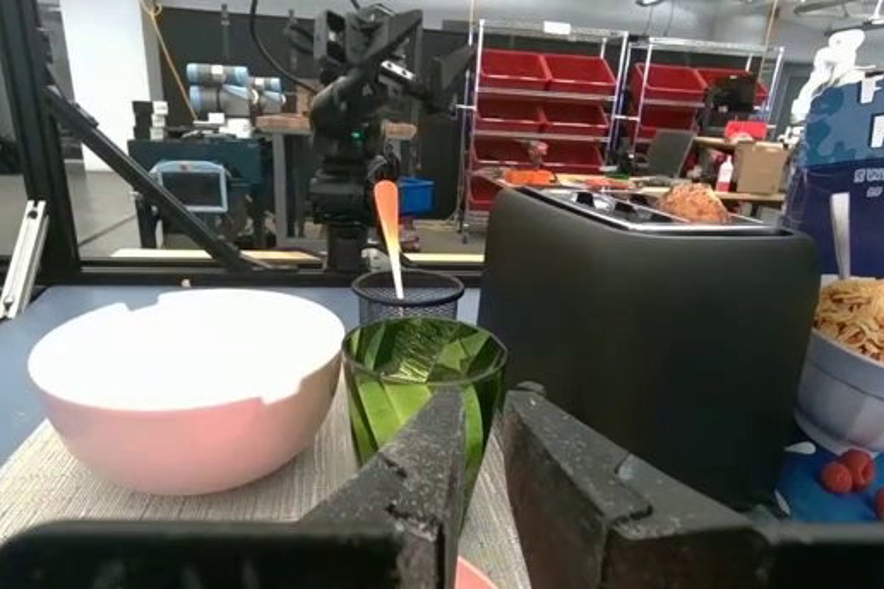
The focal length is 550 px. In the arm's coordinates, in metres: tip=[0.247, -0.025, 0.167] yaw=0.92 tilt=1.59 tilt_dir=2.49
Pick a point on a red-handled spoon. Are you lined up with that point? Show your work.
Red-handled spoon: pixel (386, 232)
Where the gripper would land if lowered vertically: below the image
Error right in the image ≈ -0.041 m
Error up in the image ≈ 0.380 m
Image right, in the arm's axes = (cos(yaw), sin(yaw)) = (cos(0.92), sin(0.92)) = (0.606, 0.796)
Image up, in the arm's axes = (-sin(yaw), cos(yaw)) = (-0.796, 0.606)
Move = error right × image right + error up × image up = -0.041 × (0.606, 0.796) + 0.380 × (-0.796, 0.606) = (-0.327, 0.198) m
Target = tip + move = (0.247, -0.025) + (-0.327, 0.198) = (-0.080, 0.173) m
Distance to move = √((-0.327)² + 0.198²) = 0.382 m
Lined up (within 0.02 m)? 0.382 ≥ 0.02, so no
